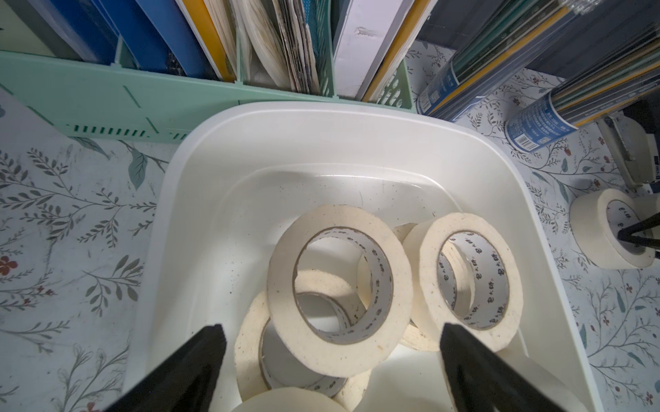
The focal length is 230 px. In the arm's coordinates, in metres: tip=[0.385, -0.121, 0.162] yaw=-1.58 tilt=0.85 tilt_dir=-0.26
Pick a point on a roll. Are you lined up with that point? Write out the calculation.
Roll: at (342, 354)
Going straight down, the gripper lands at: (302, 320)
Gap right in the picture ≈ 0.029 m
Gap up in the picture ≈ -0.021 m
Picture right, in the arm's axes = (cos(yaw), sin(yaw)) = (cos(-1.58), sin(-1.58)) = (-0.009, -1.000)
Picture up, in the arm's axes = (-sin(yaw), cos(yaw)) = (1.000, -0.009)
Move = gap right × picture right + gap up × picture up = 0.029 × (-0.009, -1.000) + (-0.021) × (1.000, -0.009) = (-0.021, -0.029) m
New position = tip + move = (0.385, -0.121) + (-0.021, -0.029) = (0.364, -0.150) m
Distance to move = √((-0.021)² + (-0.029)²) = 0.036 m
Lined up (within 0.02 m)? 0.036 ≥ 0.02, so no
